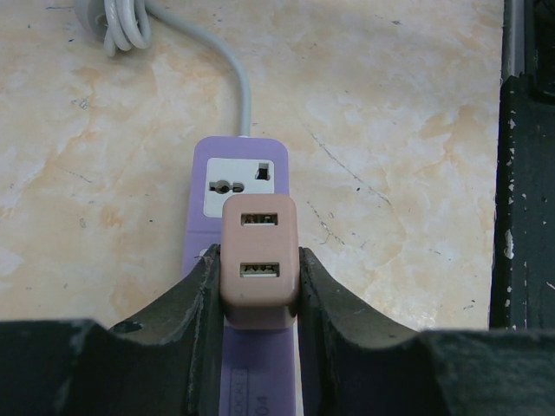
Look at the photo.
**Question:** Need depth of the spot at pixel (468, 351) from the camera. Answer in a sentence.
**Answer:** The z-distance from the camera to the spot at pixel (468, 351) is 3.3cm.

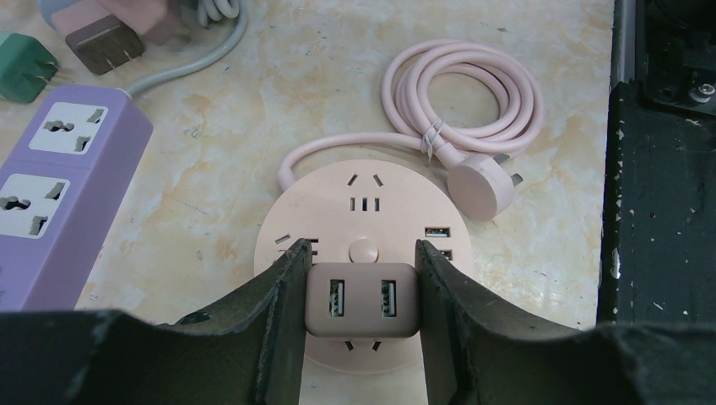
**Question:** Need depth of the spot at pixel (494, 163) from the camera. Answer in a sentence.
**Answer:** The z-distance from the camera to the spot at pixel (494, 163) is 19.7cm.

